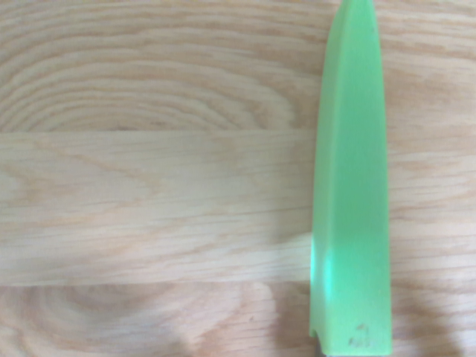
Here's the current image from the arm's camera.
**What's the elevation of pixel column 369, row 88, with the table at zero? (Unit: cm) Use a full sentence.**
Relative to the table, the height of pixel column 369, row 88 is 2.8 centimetres.

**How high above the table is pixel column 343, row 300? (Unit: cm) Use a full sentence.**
Measured up from the table, pixel column 343, row 300 is at 2.4 centimetres.

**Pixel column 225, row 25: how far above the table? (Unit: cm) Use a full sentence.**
Relative to the table, the height of pixel column 225, row 25 is 0.0 centimetres.

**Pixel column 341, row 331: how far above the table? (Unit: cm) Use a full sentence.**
Relative to the table, the height of pixel column 341, row 331 is 2.3 centimetres.

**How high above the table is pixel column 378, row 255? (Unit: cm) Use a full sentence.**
Measured up from the table, pixel column 378, row 255 is at 2.5 centimetres.

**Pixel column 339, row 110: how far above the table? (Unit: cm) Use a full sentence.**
Measured up from the table, pixel column 339, row 110 is at 2.7 centimetres.

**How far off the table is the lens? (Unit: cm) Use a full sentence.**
The lens's height over the table is 14.9 centimetres.

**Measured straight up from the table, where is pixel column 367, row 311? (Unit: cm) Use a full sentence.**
Relative to the table, the height of pixel column 367, row 311 is 2.3 centimetres.

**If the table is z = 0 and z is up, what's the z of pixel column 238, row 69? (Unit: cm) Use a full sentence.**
Measured up from the table, pixel column 238, row 69 is at 0.0 centimetres.

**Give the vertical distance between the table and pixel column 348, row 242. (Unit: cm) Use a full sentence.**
Relative to the table, the height of pixel column 348, row 242 is 2.6 centimetres.

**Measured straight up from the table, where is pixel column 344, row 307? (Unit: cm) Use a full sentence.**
Relative to the table, the height of pixel column 344, row 307 is 2.4 centimetres.

